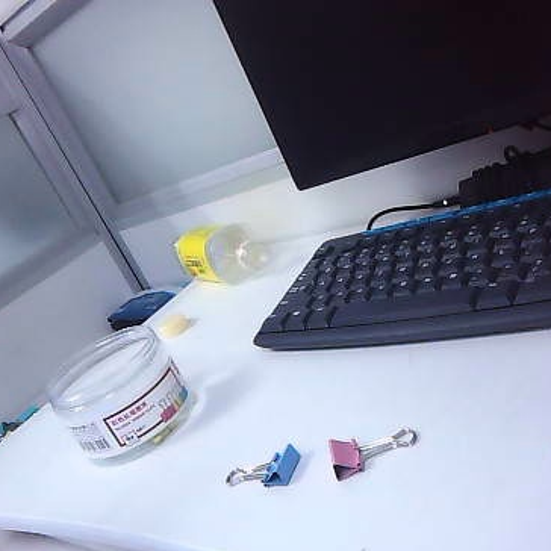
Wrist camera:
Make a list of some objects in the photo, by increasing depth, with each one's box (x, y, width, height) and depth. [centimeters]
1. pink binder clip: [328, 428, 90, 53]; 38.0 cm
2. blue binder clip: [226, 444, 75, 43]; 39.8 cm
3. teal binder clip: [262, 444, 39, 42]; 40.0 cm
4. clear plastic jar: [47, 325, 145, 137]; 49.8 cm
5. clear plastic bottle: [174, 224, 92, 61]; 74.0 cm

